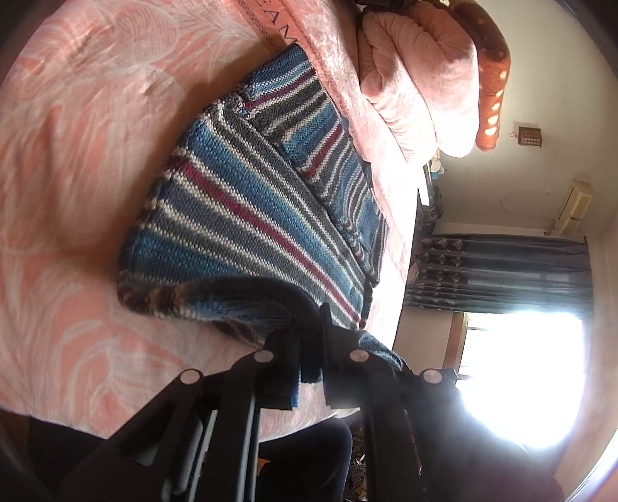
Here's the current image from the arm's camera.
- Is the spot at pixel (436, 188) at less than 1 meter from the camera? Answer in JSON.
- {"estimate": false}
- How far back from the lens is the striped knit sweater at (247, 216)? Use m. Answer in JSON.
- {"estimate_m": 0.238}
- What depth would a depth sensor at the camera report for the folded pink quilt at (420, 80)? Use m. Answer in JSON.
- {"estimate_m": 0.470}
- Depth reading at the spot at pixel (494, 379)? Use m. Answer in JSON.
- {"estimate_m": 1.758}
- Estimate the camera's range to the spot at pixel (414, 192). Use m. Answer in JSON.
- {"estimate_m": 1.101}
